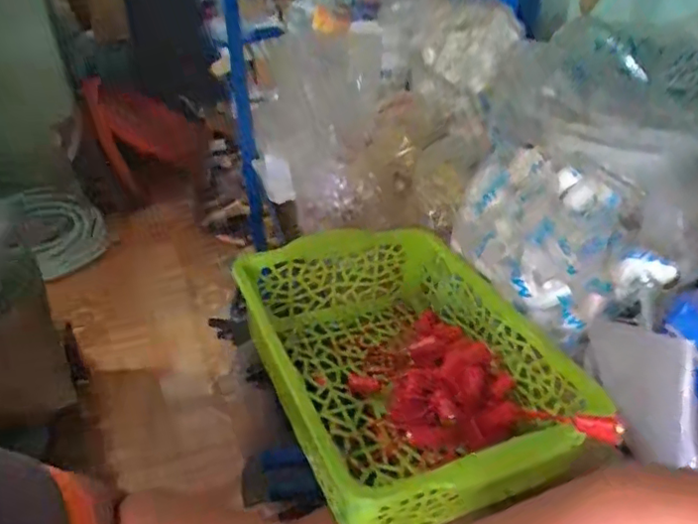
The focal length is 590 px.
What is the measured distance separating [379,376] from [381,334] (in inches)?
2.80

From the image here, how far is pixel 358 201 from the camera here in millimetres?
644

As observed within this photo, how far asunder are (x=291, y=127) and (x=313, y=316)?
0.252 metres

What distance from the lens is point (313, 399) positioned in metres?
0.526

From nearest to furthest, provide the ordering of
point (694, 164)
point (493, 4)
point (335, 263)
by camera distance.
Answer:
point (694, 164) < point (335, 263) < point (493, 4)

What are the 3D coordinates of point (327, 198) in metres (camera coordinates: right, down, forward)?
(-0.024, -0.071, 0.659)

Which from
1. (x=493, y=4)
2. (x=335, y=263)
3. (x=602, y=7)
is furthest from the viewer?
(x=602, y=7)

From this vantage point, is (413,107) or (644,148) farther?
(413,107)

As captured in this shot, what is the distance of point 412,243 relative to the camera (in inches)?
25.14

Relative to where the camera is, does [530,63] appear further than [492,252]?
Yes

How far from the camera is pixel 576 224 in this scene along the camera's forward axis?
1.773 ft

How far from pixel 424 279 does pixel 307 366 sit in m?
0.177

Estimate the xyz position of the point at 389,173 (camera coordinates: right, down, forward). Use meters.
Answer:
(0.048, -0.107, 0.708)

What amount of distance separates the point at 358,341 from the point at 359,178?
0.204 meters

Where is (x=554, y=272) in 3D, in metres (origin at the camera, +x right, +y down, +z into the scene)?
(0.181, 0.009, 0.521)

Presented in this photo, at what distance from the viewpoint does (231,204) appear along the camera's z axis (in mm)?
2005

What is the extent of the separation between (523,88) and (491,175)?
13.5cm

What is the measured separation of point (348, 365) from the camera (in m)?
0.564

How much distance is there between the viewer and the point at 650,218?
532 mm

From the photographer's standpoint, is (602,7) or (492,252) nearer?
(492,252)

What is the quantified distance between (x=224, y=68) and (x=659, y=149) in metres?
1.056

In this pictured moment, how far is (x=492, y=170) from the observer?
0.579 m

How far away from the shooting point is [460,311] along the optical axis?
597 millimetres
